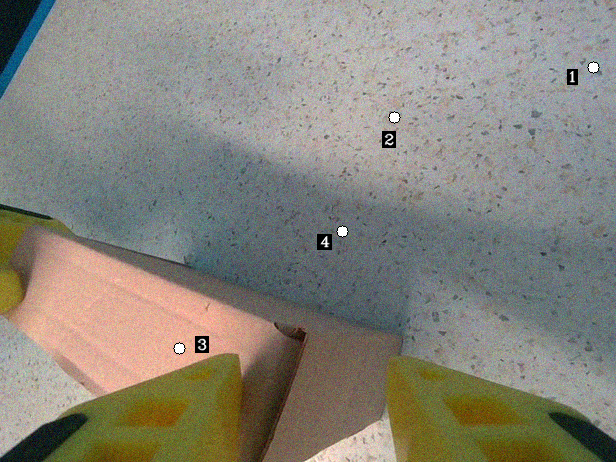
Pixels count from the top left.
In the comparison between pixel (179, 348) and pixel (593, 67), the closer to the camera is pixel (179, 348).
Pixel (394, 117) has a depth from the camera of 21.0 cm.
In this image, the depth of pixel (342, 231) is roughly 20.8 cm.
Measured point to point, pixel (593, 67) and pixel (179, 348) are 20.7 cm apart.
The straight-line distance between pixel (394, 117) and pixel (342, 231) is 7.0 cm.
